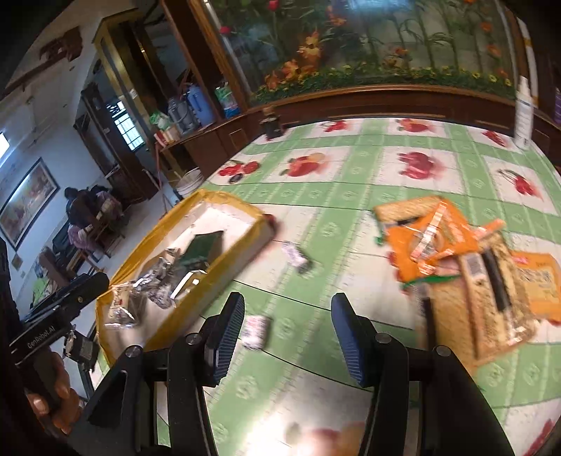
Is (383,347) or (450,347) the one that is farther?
(450,347)

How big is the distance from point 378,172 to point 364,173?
0.076 feet

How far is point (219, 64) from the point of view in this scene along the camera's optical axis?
3.345 ft

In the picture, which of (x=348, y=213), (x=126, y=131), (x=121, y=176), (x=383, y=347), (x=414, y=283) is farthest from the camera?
(x=126, y=131)

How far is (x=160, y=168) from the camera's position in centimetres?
196.1

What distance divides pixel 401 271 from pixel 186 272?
241mm

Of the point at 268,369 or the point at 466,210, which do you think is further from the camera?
the point at 466,210

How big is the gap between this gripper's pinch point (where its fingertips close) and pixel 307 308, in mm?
74

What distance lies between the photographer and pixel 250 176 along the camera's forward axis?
1.407ft

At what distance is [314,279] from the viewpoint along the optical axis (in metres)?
0.21

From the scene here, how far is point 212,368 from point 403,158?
0.38 metres

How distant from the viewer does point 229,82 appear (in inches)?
43.90

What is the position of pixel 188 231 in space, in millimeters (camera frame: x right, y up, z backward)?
(-175, 17, -357)

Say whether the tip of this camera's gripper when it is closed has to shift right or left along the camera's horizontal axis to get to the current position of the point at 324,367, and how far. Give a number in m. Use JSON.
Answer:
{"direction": "right", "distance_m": 0.030}

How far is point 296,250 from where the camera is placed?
0.22 meters

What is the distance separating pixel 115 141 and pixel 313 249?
3.98m

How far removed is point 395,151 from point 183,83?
77.88 inches

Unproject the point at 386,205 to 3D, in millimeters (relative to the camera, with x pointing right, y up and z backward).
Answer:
(112, 40, -220)

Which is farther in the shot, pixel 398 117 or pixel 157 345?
pixel 398 117

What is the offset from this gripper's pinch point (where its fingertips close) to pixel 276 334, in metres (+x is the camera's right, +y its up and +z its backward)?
(-0.010, -0.049, -0.058)

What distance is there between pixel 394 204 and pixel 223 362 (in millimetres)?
223

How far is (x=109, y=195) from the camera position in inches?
97.57

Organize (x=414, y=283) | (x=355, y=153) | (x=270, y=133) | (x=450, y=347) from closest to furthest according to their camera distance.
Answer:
(x=450, y=347) → (x=414, y=283) → (x=355, y=153) → (x=270, y=133)

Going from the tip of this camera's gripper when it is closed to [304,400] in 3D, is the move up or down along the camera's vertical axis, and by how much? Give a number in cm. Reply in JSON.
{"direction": "down", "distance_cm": 9.0}

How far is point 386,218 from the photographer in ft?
0.68

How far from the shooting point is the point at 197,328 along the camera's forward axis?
0.22 m

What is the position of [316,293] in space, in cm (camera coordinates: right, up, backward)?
(2.9, -5.0, -20.3)
